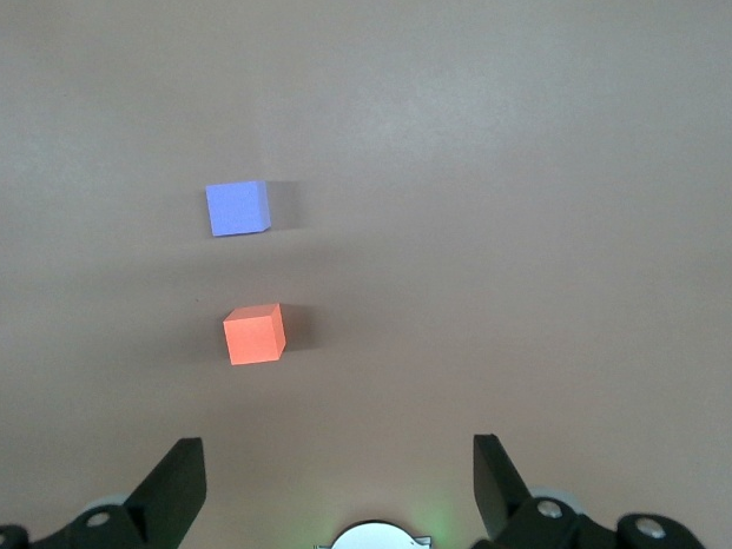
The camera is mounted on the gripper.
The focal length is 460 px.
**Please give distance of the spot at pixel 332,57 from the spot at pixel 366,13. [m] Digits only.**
0.064

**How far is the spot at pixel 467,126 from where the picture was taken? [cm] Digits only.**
57.7

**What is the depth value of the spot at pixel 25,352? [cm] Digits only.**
63.9

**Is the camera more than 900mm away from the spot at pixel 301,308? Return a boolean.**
false

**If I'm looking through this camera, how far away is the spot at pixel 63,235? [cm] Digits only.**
60.4

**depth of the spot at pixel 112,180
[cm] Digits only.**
58.9

